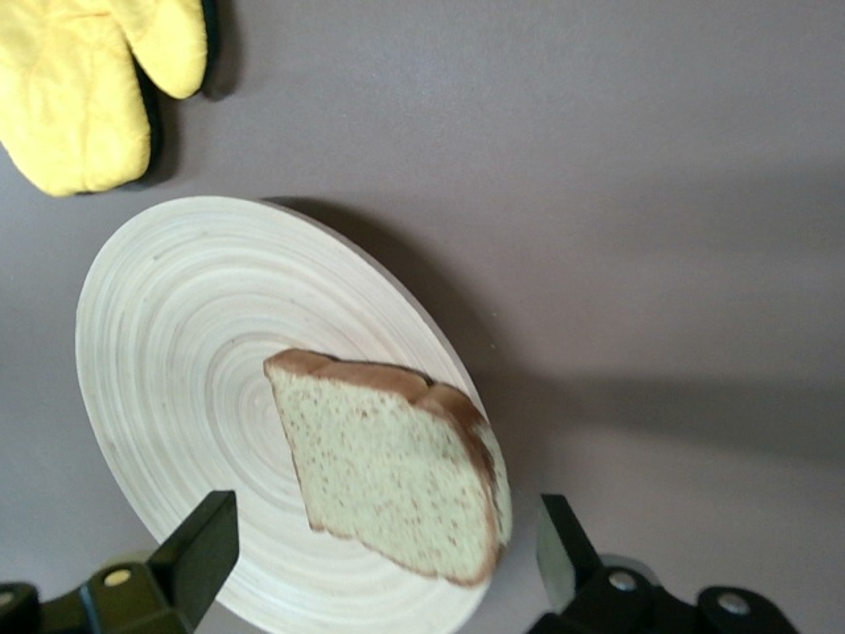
> to point at the plate at x=206, y=284 how must the gripper move in left right and up down
[cm] Number only. Positive means left and down.
+11.4, -6.4
> Current distance from fingertips to the bread at x=400, y=465 (cm)? Number only.
8.5
> Along the approach direction, how far must the gripper still advance to reach the plate at x=206, y=284 (cm)? Number only.
13.9
